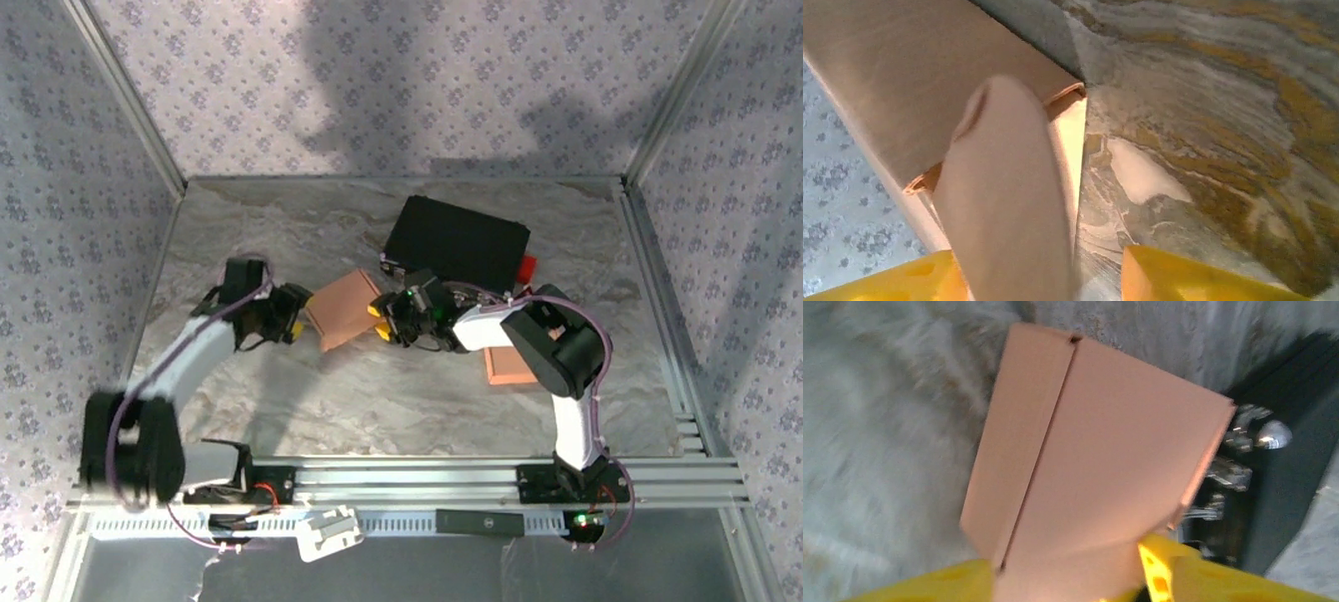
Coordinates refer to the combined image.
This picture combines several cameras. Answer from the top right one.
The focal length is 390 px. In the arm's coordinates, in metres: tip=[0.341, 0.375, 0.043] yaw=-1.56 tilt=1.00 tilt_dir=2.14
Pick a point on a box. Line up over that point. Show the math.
Box: at (892, 59)
Going straight down, the gripper lands at: (1118, 208)
Offset right in the image ~ -0.052 m
Offset up in the image ~ 0.034 m
Image right, in the arm's axes = (cos(yaw), sin(yaw)) = (cos(-1.56), sin(-1.56)) = (0.011, -1.000)
Image up, in the arm's axes = (-sin(yaw), cos(yaw)) = (1.000, 0.011)
Move = offset right * image right + offset up * image up = -0.052 * (0.011, -1.000) + 0.034 * (1.000, 0.011) = (0.033, 0.052) m
Target = tip + move = (0.341, 0.375) + (0.033, 0.052) = (0.374, 0.427) m
Distance to move = sqrt(0.033**2 + 0.052**2) = 0.062 m
Lined up before the move (within 0.02 m)? 0.062 >= 0.02, so no
